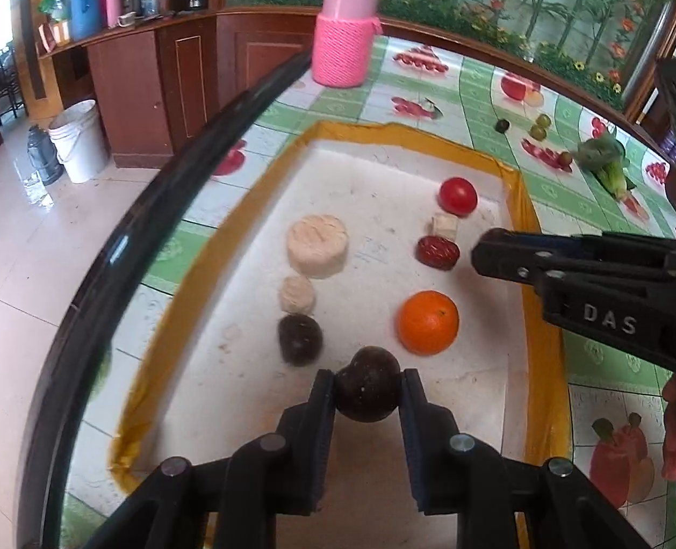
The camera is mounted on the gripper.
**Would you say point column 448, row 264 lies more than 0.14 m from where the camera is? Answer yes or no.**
yes

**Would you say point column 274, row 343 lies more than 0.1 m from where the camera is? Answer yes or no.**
yes

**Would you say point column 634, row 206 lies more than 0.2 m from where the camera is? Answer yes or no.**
yes

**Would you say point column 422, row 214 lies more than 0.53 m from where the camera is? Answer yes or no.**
no

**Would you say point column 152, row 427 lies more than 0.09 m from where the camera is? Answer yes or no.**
yes

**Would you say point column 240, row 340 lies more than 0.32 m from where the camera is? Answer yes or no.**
no

